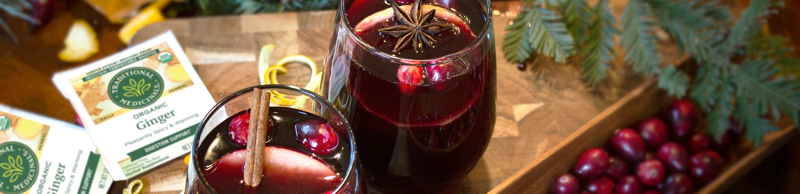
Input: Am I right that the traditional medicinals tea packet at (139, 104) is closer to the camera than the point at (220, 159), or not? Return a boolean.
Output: false
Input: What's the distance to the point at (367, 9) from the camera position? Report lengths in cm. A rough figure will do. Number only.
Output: 28
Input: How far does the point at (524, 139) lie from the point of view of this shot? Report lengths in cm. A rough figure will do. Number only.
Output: 37
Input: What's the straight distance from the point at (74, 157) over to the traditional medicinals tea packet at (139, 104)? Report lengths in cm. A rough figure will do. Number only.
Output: 4
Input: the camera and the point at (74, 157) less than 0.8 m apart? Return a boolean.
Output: true
